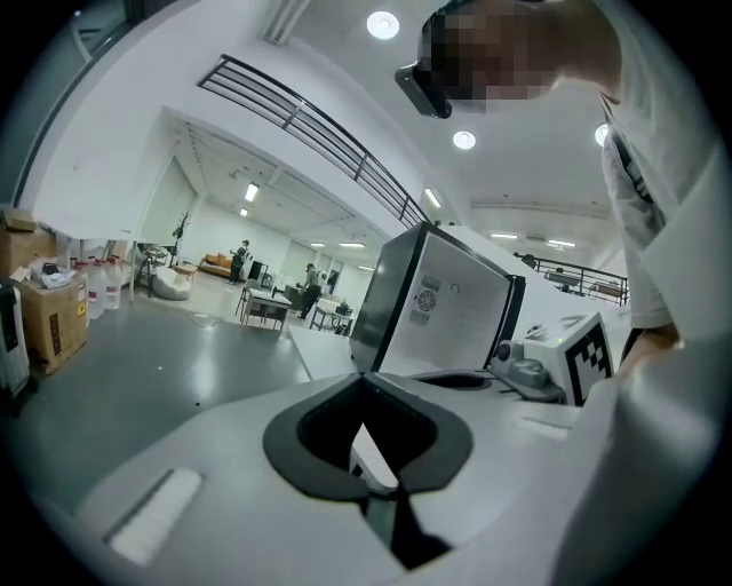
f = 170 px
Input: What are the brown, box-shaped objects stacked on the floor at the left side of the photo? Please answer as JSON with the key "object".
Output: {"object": "cardboard boxes"}
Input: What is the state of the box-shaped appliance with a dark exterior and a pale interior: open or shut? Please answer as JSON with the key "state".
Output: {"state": "open"}
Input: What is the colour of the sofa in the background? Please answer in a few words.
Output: Orange
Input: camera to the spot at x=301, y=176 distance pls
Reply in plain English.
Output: 229 cm, roughly.
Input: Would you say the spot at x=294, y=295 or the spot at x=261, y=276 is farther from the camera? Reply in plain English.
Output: The spot at x=261, y=276, I'd say.
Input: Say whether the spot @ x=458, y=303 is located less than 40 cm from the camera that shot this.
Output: nope
